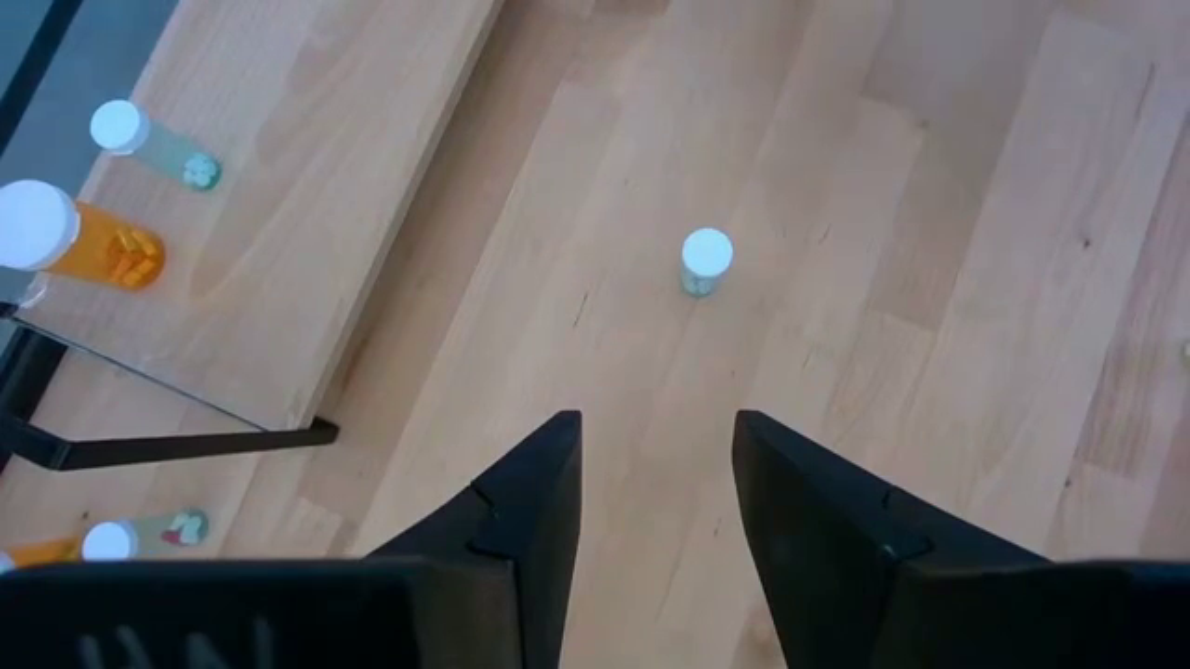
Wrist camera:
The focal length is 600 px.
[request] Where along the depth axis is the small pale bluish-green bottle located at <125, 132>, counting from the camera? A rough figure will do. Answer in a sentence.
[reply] The scene depth at the small pale bluish-green bottle located at <125, 132> is 31 centimetres.
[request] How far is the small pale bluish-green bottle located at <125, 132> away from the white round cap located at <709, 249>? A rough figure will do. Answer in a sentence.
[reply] The distance of the small pale bluish-green bottle located at <125, 132> from the white round cap located at <709, 249> is about 31 centimetres.
